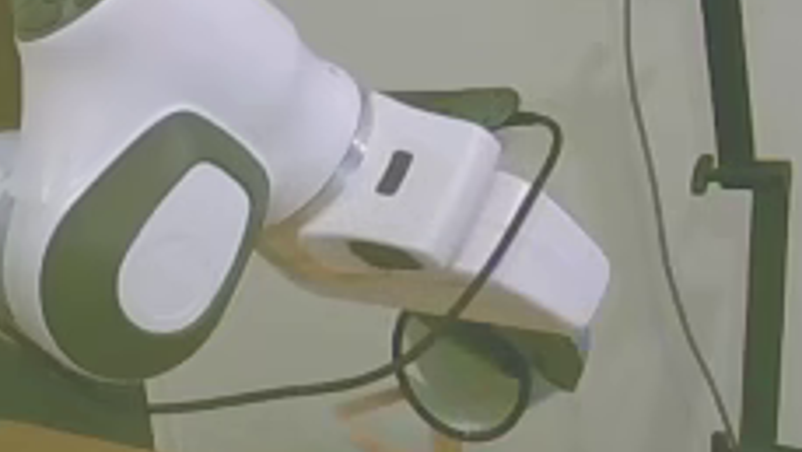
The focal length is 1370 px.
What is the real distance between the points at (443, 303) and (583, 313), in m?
0.079
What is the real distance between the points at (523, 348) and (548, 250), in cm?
11.6
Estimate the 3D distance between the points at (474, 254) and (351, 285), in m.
0.137
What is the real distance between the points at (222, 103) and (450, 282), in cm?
14.5
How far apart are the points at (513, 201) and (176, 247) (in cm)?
14.8
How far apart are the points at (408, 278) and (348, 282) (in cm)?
5.9
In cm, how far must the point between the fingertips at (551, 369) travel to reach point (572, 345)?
3.4
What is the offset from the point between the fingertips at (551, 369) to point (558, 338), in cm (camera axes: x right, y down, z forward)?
-0.7, -1.9, -4.1
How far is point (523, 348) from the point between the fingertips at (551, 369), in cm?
5.7
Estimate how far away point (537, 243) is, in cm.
57.6
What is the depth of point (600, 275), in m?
0.594
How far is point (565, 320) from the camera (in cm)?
58.7
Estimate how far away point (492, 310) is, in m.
0.625
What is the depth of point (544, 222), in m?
0.577
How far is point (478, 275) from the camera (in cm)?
56.9
